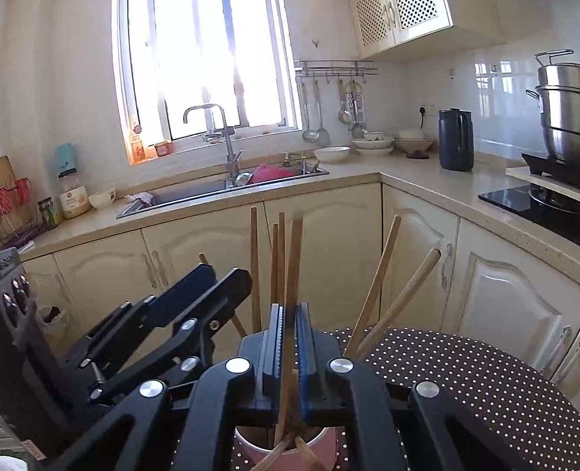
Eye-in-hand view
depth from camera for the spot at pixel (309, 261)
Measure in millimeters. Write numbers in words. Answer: Nine hundred ninety-eight millimetres.
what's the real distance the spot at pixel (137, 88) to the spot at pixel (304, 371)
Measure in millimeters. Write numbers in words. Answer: One thousand six hundred twelve millimetres.
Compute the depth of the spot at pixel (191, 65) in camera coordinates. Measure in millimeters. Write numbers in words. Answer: One thousand two hundred sixteen millimetres.
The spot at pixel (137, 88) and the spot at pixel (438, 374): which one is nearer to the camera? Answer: The spot at pixel (438, 374).
